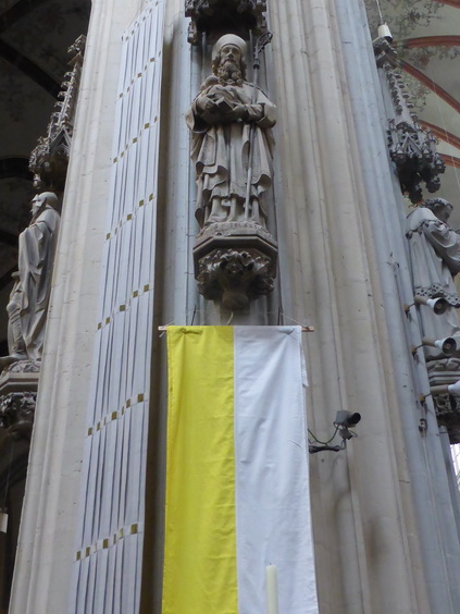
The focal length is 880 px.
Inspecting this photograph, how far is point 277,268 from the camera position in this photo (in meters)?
4.15

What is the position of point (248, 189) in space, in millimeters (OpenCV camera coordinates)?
(87, -554, 4151)

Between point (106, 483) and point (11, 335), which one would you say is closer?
point (106, 483)

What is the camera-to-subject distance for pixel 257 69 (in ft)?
16.3

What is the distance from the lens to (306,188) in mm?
4691

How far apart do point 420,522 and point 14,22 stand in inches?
359

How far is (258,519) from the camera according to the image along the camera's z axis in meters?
3.46

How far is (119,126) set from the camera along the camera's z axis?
520 centimetres

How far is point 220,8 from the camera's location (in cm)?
492

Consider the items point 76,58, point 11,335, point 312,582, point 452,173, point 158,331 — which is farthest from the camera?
point 452,173

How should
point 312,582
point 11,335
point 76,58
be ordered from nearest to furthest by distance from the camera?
1. point 312,582
2. point 11,335
3. point 76,58

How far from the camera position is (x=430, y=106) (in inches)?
707

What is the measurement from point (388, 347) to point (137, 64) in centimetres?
232

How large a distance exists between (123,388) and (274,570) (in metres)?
1.65

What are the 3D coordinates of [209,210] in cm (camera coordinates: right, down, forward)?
(-10, -46, 419)

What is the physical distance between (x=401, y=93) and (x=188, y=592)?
165 inches

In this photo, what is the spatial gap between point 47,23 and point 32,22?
0.64ft

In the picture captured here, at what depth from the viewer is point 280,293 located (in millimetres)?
4135

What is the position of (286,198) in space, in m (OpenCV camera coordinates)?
(0.30, -0.57, 4.60)

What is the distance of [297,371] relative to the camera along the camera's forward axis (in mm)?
3767

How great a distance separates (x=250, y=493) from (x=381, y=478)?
0.68 metres

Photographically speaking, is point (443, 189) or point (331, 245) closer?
point (331, 245)

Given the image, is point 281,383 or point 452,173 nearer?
point 281,383
